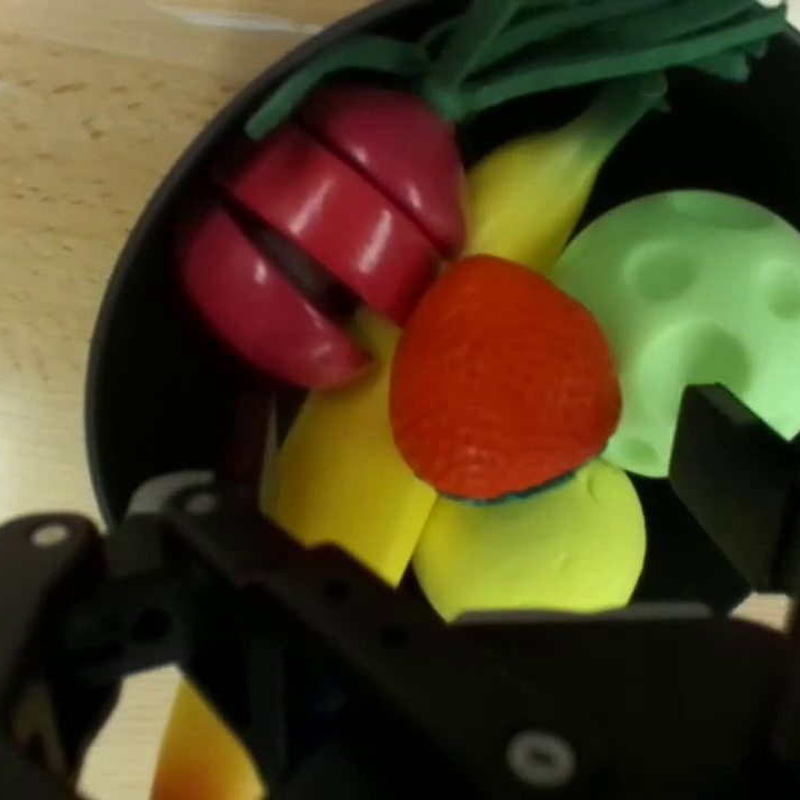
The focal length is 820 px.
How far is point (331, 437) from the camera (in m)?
0.172
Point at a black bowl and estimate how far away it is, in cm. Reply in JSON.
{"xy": [766, 140], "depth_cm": 17.2}
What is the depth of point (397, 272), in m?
0.158
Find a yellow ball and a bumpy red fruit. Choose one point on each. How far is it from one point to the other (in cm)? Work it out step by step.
Yellow ball: at (543, 551), depth ≈ 17.7 cm
Bumpy red fruit: at (505, 390), depth ≈ 15.0 cm
Offset in the image plane ≈ 3.7 cm
Depth offset = 17.7 − 15.0 = 2.7 cm
Total distance = √(offset in the image plane² + depth offset²) = √(3.7² + 2.7²) = 4.6 cm
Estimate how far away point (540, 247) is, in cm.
17.6
